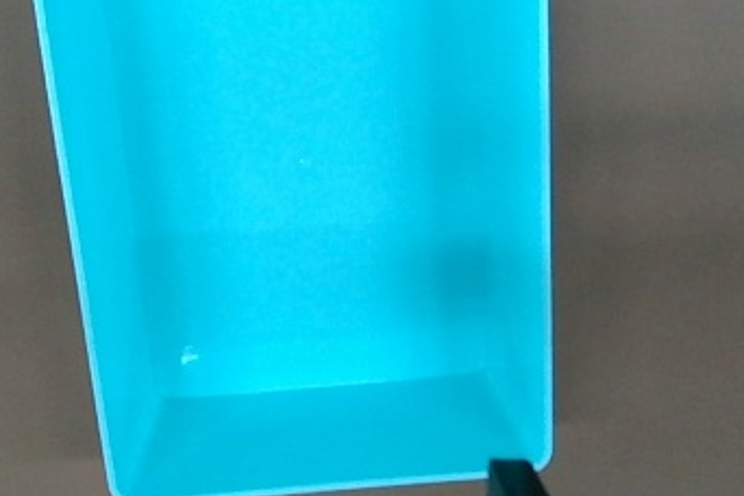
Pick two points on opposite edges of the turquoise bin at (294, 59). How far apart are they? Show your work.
Actual span: about 21.3 cm
Opposite edges: (67, 201), (548, 160)
Span in pixels = sqrt((548 - 67)^2 + (201 - 160)^2) = 483 px
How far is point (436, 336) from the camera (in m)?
0.474
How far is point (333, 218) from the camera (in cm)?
46.0
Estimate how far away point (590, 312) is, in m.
0.475
